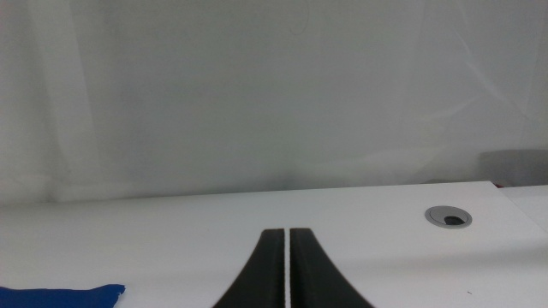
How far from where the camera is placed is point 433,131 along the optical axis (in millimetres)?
609

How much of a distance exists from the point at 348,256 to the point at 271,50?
0.956 feet

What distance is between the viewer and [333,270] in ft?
0.292

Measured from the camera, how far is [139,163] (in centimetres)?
58.4

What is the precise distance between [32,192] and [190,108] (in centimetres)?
27.8

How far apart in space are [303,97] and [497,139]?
32.8 cm

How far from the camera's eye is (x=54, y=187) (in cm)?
59.0

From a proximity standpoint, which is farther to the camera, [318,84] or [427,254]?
[318,84]

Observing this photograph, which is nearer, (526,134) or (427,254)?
(427,254)

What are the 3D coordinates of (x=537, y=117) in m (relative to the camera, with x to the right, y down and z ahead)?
(0.430, -0.061, 0.619)

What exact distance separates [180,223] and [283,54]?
0.273 meters

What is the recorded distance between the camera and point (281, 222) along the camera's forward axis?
20.33 inches

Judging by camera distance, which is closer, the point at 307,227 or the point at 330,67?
the point at 307,227

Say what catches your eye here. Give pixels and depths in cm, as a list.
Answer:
- white table [172, 239]: 48.7 cm
- grey round fitting [449, 216]: 50.8 cm
- mat [60, 296]: 39.3 cm

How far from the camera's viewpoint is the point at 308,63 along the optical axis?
547mm

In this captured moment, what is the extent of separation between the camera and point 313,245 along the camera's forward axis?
10.3 cm

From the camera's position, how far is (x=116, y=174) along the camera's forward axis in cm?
58.8

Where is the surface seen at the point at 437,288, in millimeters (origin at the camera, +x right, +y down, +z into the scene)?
(166, 130, 380)
